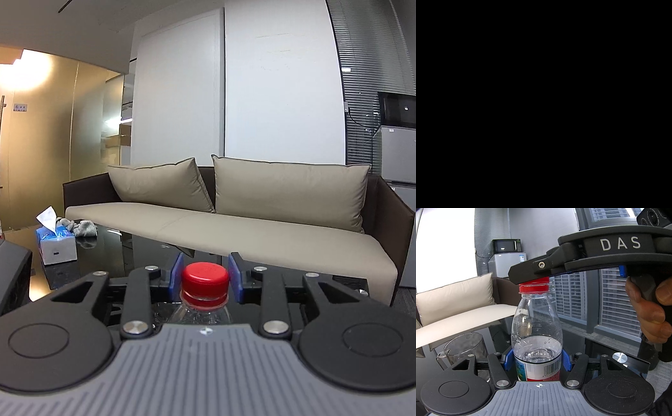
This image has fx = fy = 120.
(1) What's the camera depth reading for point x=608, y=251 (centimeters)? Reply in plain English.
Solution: Depth: 6.2 centimeters.
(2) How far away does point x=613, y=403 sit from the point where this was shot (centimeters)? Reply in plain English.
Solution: Its depth is about 4.4 centimeters.
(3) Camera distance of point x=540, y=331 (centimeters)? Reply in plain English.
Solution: Approximately 12.7 centimeters.
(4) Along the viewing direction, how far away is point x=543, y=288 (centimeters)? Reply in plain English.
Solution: Looks like 12.1 centimeters.
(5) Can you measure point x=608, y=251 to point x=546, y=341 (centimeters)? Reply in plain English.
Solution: Looks like 10.3 centimeters.
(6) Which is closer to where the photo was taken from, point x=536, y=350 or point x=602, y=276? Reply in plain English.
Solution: It's point x=536, y=350.
